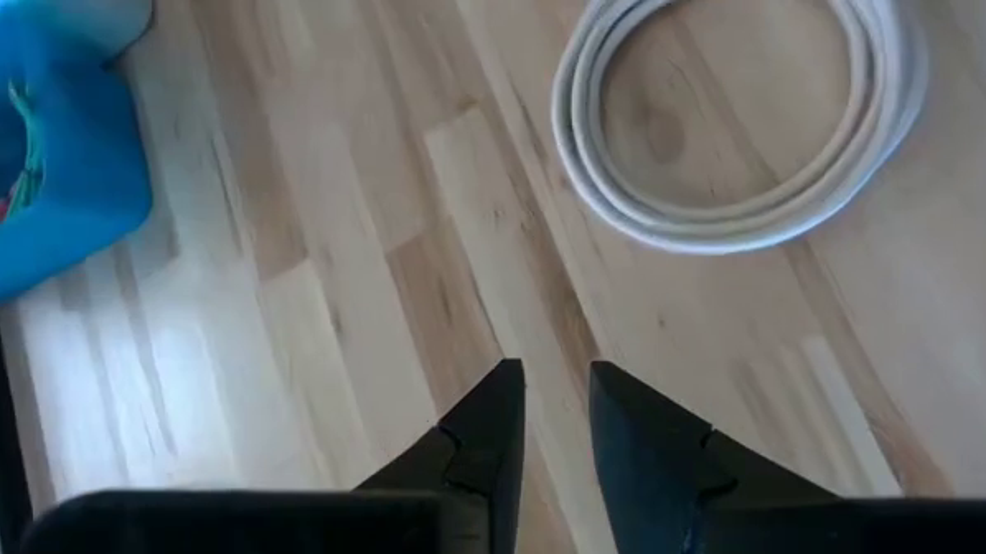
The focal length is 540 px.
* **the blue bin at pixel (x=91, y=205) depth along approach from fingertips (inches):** 8.6
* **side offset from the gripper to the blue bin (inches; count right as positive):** -10.3
